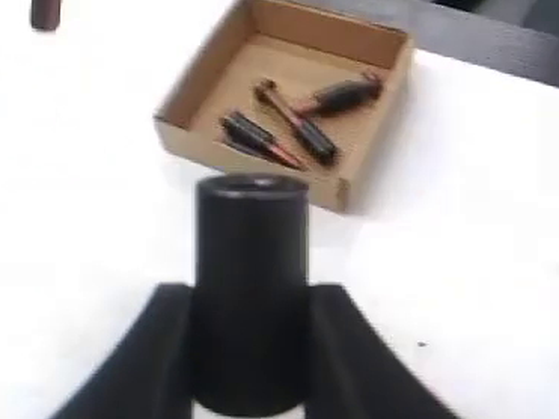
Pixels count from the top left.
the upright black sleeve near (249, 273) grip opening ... 1.8 centimeters
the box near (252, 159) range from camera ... 51.9 centimeters
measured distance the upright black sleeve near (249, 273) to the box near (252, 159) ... 41.1 centimeters
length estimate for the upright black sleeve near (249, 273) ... 3.6 centimeters
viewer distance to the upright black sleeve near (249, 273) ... 10.9 centimeters
